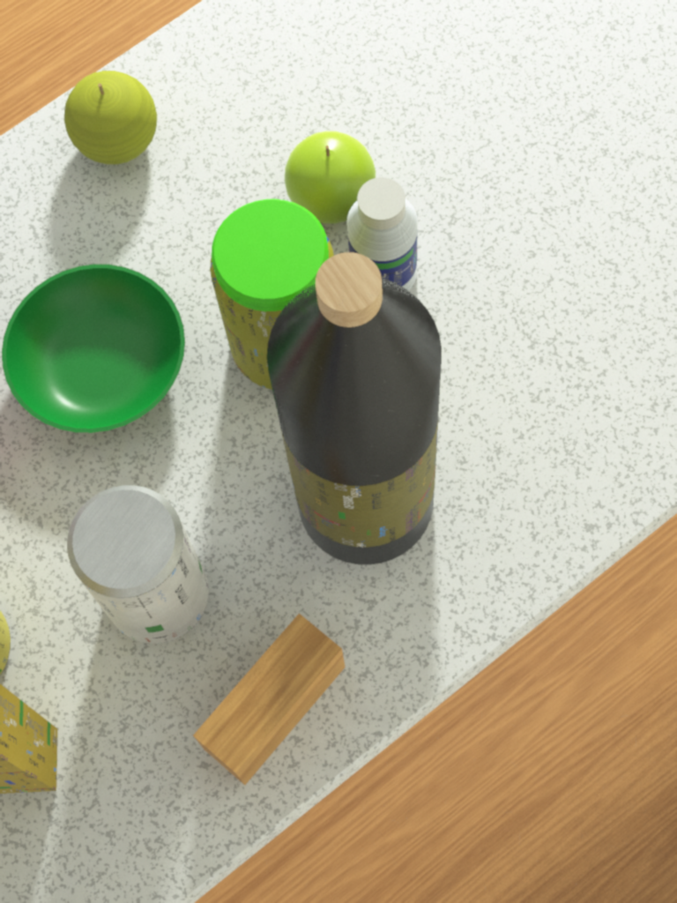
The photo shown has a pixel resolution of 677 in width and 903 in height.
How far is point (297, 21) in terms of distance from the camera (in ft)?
3.590

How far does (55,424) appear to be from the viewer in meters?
0.958

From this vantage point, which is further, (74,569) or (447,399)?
(447,399)

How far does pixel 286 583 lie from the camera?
94.6 cm

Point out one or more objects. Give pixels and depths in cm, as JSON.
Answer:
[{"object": "can", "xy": [138, 563], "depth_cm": 82.8}]

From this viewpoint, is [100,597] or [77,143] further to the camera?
[77,143]

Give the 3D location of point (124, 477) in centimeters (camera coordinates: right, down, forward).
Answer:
(-14.0, 1.7, 97.6)

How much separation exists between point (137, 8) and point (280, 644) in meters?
1.350

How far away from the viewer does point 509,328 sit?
1001mm

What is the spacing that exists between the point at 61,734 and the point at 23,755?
90 mm

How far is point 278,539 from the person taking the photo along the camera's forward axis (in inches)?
37.67

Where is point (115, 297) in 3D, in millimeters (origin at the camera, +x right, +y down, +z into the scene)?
(-151, -104, 1008)

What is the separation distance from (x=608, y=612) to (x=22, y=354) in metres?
0.903

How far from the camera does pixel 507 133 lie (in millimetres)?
1054

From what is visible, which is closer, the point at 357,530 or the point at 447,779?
the point at 357,530

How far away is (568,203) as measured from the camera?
3.387ft

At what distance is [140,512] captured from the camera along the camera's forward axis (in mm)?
838

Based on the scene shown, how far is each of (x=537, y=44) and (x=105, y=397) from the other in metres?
0.405
